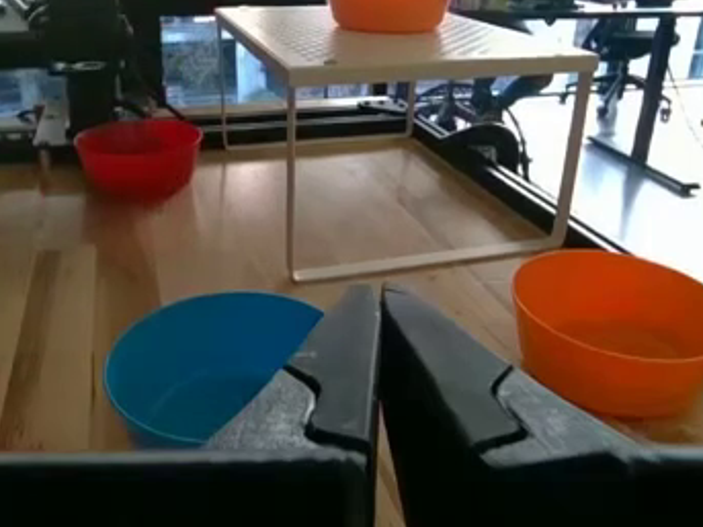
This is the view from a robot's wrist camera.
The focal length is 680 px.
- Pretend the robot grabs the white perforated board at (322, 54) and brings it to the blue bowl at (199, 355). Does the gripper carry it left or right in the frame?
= left
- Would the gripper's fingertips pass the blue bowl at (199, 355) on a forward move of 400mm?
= Yes.
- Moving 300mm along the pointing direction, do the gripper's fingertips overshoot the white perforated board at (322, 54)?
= No.
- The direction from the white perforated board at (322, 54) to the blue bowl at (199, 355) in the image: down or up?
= down
